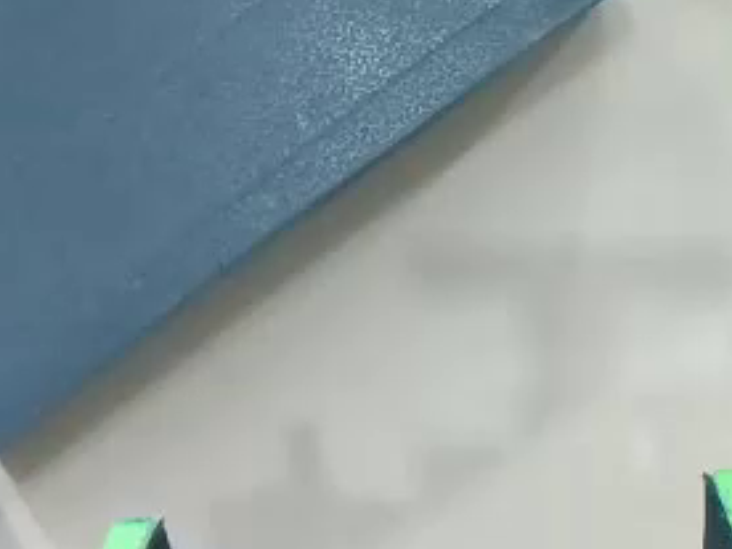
i need the depth for the surface at [682, 213]
(Unit: meters) Roughly is fine. -> 0.23 m.
camera to the surface at [446, 452] distance pls
(Unit: meters) Roughly is fine. -> 0.24 m.
Looking at this photo, what's the depth of the surface at [391, 343] (meters)? Roughly is fine. -> 0.25 m.
Tell me the distance between the camera and the surface at [608, 436]. (Unit: meters) Roughly is fine. -> 0.24 m.
For this image, determine the depth of the surface at [552, 255]. (Unit: meters) Roughly is fine. -> 0.24 m.
More than 0.6 m between the camera and the surface at [651, 311]? Return a boolean. -> False
What's the camera's distance to the surface at [404, 242] (meters)? Roughly is fine. -> 0.25 m.
